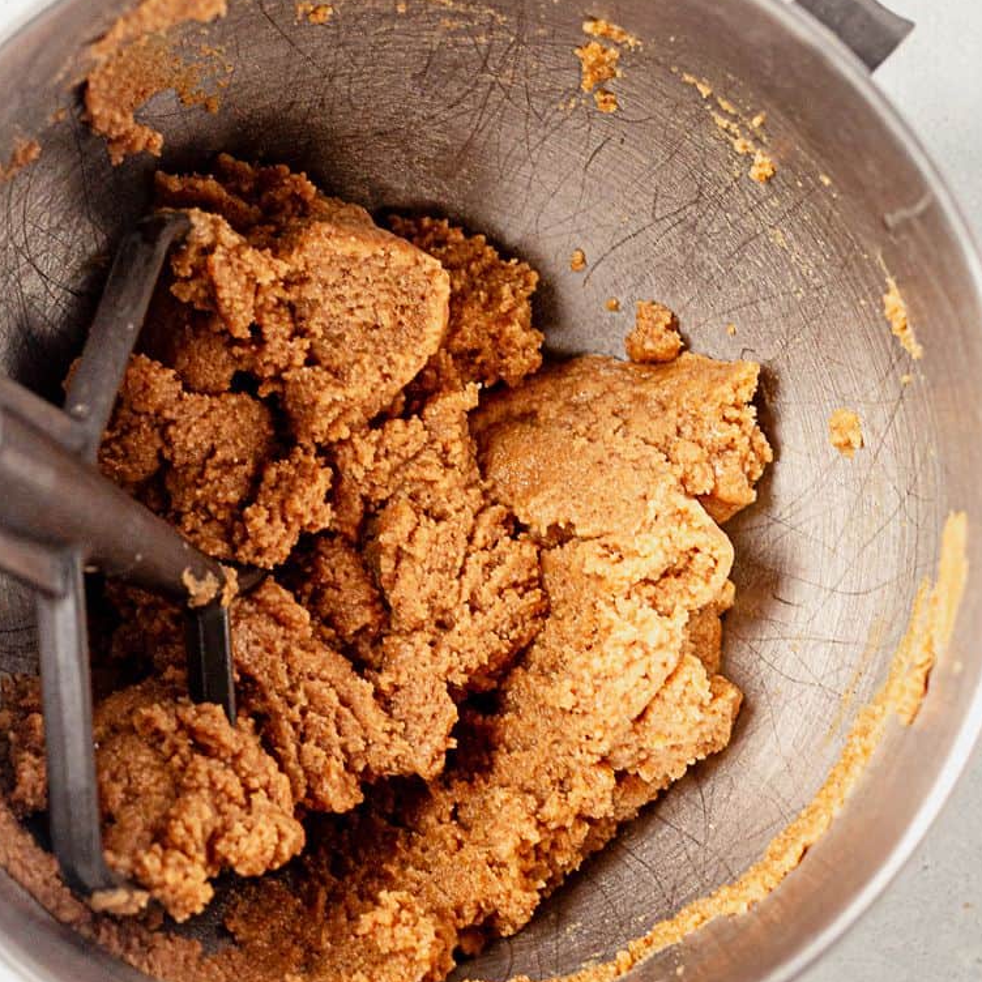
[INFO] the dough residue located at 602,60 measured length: 2 cm
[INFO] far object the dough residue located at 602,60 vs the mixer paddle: the dough residue
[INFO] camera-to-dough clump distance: 42 cm
